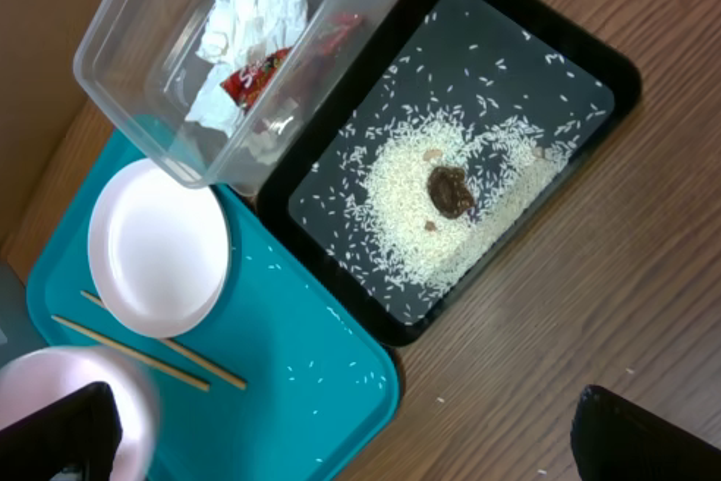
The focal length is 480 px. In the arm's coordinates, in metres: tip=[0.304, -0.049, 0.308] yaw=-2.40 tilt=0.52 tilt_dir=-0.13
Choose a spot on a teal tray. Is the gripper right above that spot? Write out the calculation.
Teal tray: pixel (257, 443)
Spot straight below the gripper: (479, 265)
Offset right in the picture ≈ -0.214 m
Offset up in the picture ≈ -0.188 m
Picture right, in the arm's axes = (cos(yaw), sin(yaw)) = (cos(-2.40), sin(-2.40)) = (-0.737, -0.675)
Picture up, in the arm's axes = (-sin(yaw), cos(yaw)) = (0.675, -0.737)
Move = offset right × picture right + offset up × picture up = -0.214 × (-0.737, -0.675) + (-0.188) × (0.675, -0.737) = (0.031, 0.283) m
New position = tip + move = (0.304, -0.049) + (0.031, 0.283) = (0.335, 0.234) m
Distance to move = √(0.031² + 0.283²) = 0.285 m
Lined up (within 0.02 m)? 0.285 ≥ 0.02, so no
